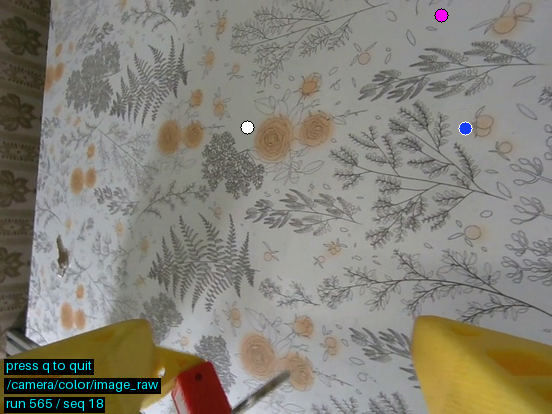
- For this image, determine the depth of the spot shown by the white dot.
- Somewhere near 12.5 in.
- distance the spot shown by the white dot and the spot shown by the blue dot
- About 7.2 in.
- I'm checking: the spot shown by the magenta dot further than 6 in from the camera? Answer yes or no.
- Yes.
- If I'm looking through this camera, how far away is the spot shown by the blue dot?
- About 8.5 in.
